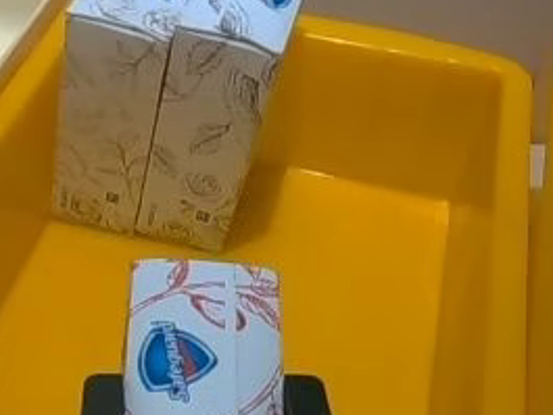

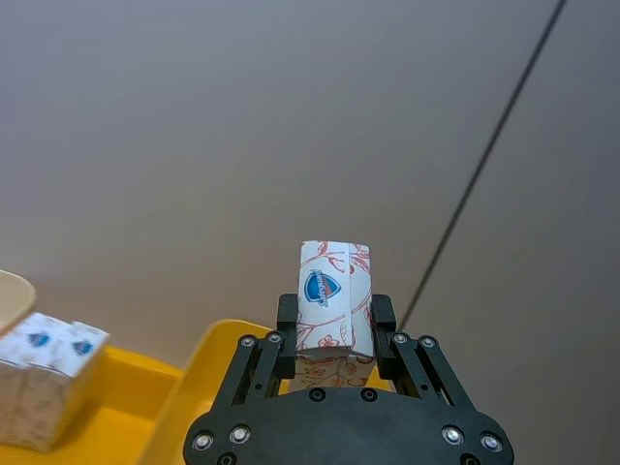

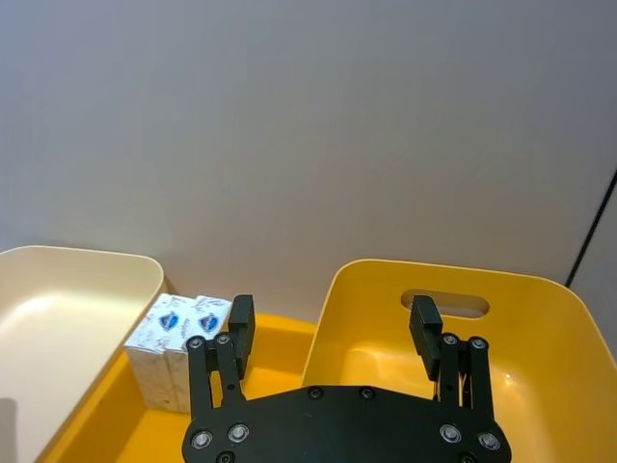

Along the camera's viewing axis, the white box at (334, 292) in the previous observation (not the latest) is 6.5 inches out.
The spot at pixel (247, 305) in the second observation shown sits 16.5 inches from the camera.
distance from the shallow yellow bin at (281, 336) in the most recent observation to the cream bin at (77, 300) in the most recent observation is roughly 12.0 inches
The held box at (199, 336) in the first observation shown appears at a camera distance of 6.6 inches.
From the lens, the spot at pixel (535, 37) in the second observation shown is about 11.8 inches away.
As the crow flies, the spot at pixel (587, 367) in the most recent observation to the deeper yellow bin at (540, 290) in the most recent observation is 2.7 inches.
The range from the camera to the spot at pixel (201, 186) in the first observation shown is 11.9 inches.
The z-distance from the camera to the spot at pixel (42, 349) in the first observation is 11.3 inches.
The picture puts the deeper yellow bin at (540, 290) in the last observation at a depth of 12.7 inches.
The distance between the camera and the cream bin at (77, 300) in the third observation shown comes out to 19.3 inches.
